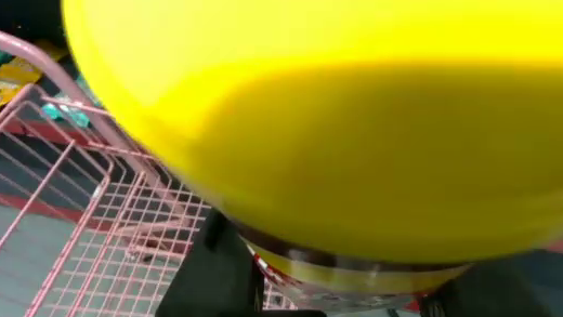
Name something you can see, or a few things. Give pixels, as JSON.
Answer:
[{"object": "yellow lid", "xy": [361, 100]}]

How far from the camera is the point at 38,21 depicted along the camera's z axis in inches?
37.08

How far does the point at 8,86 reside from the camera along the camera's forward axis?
3.174 ft

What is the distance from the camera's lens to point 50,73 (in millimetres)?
526

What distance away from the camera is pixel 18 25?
0.970m

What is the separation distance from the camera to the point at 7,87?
0.965m

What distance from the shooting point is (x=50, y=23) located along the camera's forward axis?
936 mm
